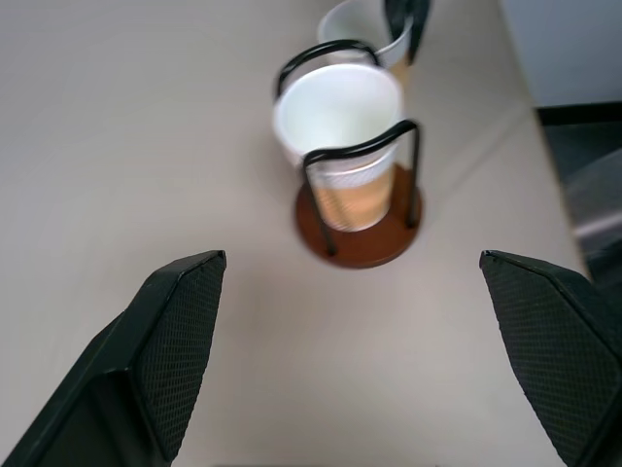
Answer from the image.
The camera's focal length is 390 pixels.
The distance between the lens and the point at (302, 56) is 23cm.
The segment joining the point at (73, 313) and the point at (194, 377) has a length of 29cm.
The z-distance from the camera to the point at (319, 194) is 24cm.
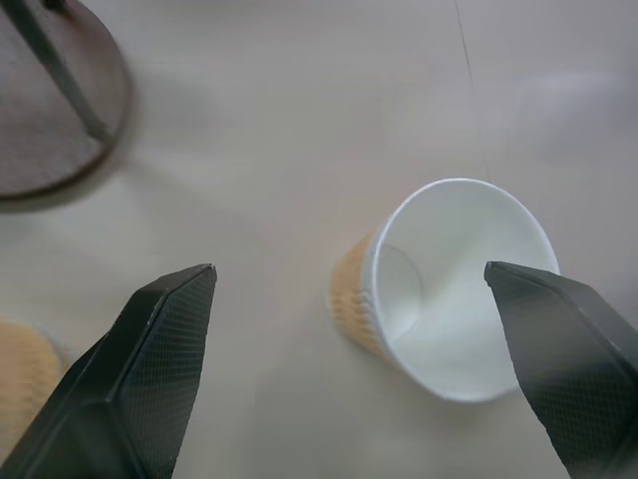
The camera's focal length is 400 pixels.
The distance between the lens and the point at (28, 68) is 18cm.
The segment joining the point at (425, 271) and the point at (28, 68) has a length of 22cm.
The z-distance from the camera to the point at (398, 252) is 22cm.
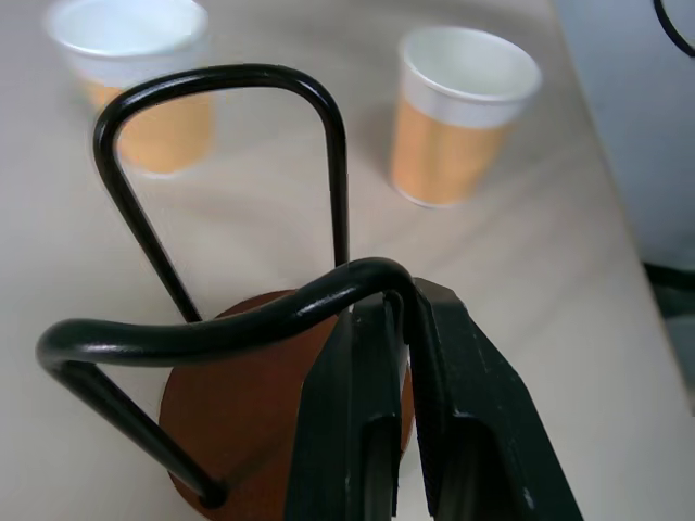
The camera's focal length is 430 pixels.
The distance between the lens and the point at (552, 167) is 31cm.
The segment joining the point at (629, 258) and the point at (191, 52) has a length of 29cm.
The z-distance from the camera to the point at (191, 52) is 22cm.
